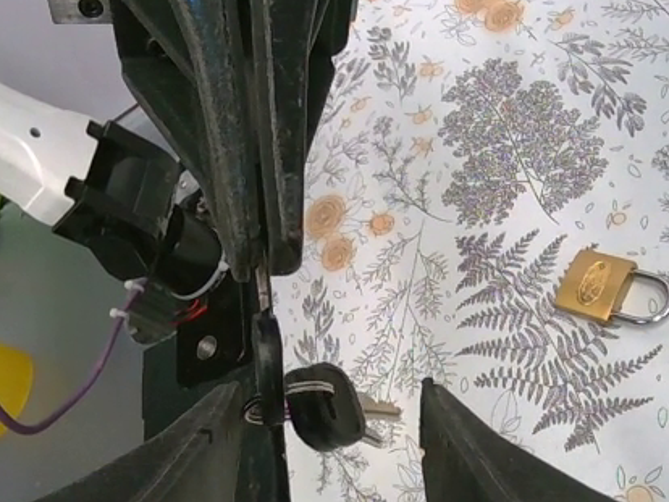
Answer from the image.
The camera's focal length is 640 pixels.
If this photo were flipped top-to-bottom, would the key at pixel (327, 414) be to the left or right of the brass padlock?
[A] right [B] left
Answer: [B] left
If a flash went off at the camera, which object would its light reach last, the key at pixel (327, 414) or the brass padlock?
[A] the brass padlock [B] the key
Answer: [A] the brass padlock
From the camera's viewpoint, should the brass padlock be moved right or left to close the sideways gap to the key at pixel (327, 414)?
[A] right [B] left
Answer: [B] left
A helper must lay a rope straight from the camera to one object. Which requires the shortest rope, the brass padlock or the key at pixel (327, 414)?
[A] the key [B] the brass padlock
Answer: [A] the key
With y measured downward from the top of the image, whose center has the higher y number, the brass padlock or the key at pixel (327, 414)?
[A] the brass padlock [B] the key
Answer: [B] the key
